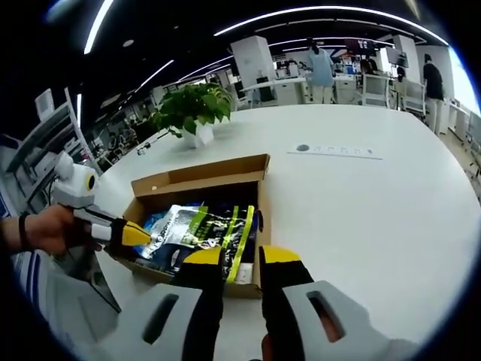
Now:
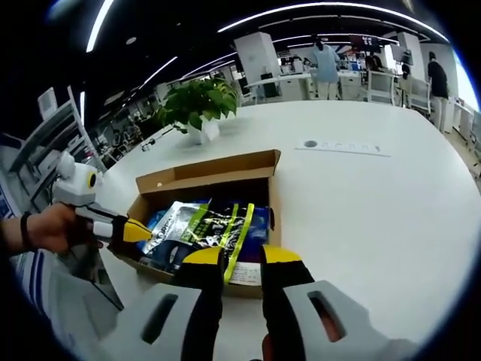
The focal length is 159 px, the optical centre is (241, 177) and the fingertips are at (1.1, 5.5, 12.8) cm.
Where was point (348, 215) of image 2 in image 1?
[339, 217]
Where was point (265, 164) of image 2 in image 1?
[256, 168]
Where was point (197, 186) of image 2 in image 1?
[191, 189]
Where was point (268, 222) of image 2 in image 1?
[257, 224]
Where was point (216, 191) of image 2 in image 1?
[209, 194]
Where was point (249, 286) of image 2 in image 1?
[242, 286]
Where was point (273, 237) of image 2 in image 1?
[261, 238]
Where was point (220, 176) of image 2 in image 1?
[213, 180]
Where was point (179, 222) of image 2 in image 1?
[179, 225]
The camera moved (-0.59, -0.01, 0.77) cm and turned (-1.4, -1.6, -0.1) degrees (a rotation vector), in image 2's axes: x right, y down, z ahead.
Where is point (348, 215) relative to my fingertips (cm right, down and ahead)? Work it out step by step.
Match in image 1: (339, 217)
Lens distortion: too large to triangulate
Estimated depth ≈ 22.0 cm
Right of the camera ≈ 18.2 cm
Down from the camera ≈ 6.4 cm
From the fingertips = (right, down, depth) − fingertips = (18.2, 6.4, 22.0) − (1.1, 5.5, 12.8) = (17.1, 0.9, 9.2) cm
Between the fingers? no
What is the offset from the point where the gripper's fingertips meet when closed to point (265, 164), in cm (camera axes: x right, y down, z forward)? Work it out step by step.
Match in image 1: (256, 168)
Lens distortion: small
Corrected for the turn = (256, 168) rotated by (1.4, 1.6, 0.1) degrees = (261, 164)
Parallax in x = 261 − 265 = -4 px, too small to triangulate
Estimated depth ≈ 37.0 cm
Right of the camera ≈ 5.8 cm
Down from the camera ≈ -3.2 cm
From the fingertips = (right, down, depth) − fingertips = (5.8, -3.2, 37.0) − (1.1, 5.5, 12.8) = (4.7, -8.7, 24.2) cm
Between the fingers? no
